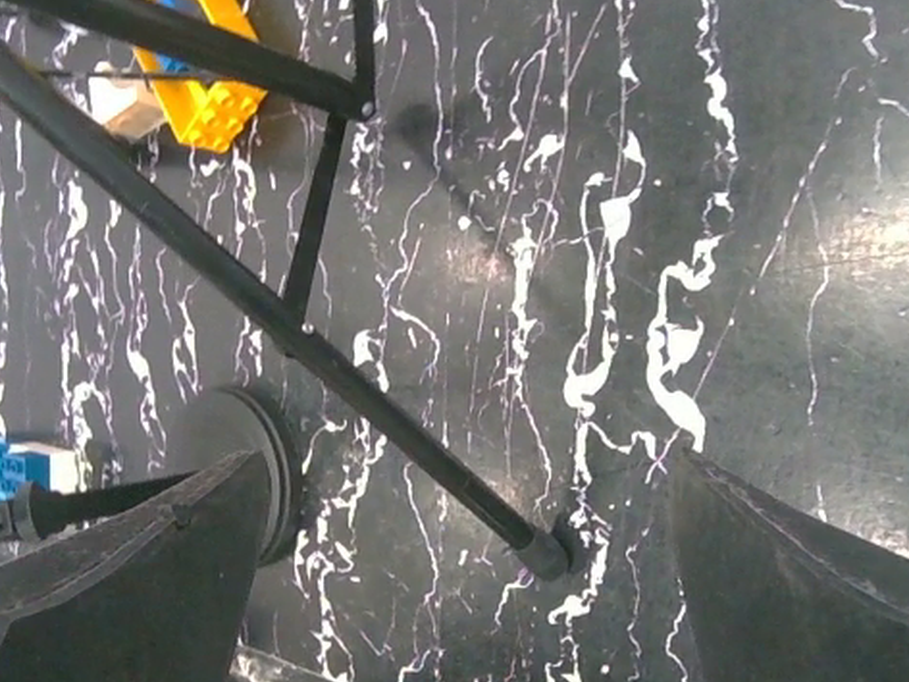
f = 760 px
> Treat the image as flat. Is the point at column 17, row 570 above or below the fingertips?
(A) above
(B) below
B
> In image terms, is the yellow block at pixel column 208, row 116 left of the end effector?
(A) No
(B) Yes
B
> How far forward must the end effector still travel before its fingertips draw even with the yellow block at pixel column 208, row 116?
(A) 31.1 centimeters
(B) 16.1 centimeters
A
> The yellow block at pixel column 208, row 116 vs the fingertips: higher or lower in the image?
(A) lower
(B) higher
B
